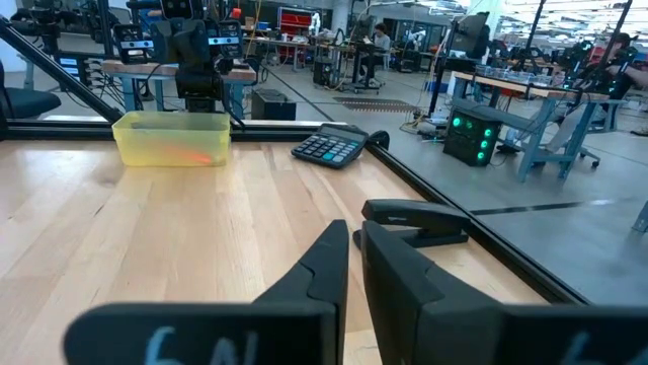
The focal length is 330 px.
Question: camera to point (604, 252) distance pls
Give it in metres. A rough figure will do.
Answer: around 2.05 metres

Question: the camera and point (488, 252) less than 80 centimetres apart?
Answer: yes

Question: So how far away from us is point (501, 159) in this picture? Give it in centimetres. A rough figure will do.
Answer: around 361 centimetres

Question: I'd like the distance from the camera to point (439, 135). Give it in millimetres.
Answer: around 4032 millimetres

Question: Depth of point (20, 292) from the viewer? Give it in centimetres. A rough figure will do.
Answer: around 28 centimetres

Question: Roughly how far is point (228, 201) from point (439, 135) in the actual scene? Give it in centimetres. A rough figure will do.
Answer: around 393 centimetres

